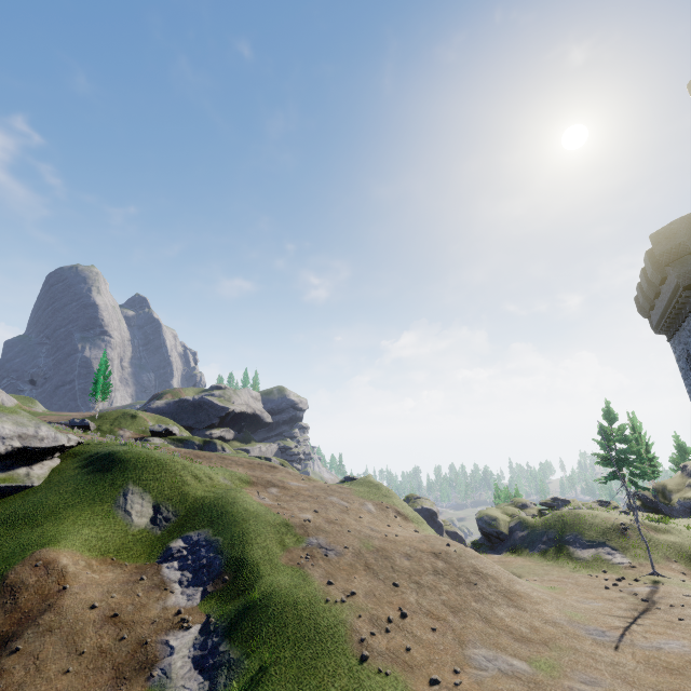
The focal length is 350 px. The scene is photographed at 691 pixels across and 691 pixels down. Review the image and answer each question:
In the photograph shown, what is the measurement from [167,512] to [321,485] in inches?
501

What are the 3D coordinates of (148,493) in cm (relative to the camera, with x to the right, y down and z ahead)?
(-1361, 1025, 2386)

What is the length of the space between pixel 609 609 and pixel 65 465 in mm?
35882

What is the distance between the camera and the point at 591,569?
22.5 metres

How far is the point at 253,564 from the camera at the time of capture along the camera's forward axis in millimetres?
17484

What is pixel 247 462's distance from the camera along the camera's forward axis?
3675 cm

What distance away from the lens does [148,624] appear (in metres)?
14.6

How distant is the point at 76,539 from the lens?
18.9m

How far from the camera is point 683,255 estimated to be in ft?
54.9

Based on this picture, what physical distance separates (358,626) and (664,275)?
75.6 ft

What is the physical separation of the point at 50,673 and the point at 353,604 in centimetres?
1098

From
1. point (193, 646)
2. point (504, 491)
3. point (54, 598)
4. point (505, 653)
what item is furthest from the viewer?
point (504, 491)

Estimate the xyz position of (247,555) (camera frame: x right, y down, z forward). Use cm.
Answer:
(-512, 1100, 1809)

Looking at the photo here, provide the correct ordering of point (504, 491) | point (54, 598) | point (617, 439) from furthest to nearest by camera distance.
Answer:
point (504, 491)
point (617, 439)
point (54, 598)

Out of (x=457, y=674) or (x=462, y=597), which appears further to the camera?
(x=462, y=597)

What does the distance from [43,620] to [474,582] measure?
60.6ft

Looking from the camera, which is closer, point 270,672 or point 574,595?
point 270,672

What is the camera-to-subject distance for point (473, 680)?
433 inches

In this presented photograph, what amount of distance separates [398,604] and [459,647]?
289 centimetres

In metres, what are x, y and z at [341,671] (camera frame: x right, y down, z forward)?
(-0.12, 10.75, 11.41)

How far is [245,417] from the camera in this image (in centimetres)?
7662

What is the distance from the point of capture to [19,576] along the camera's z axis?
15.8m

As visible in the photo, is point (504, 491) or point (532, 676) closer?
point (532, 676)
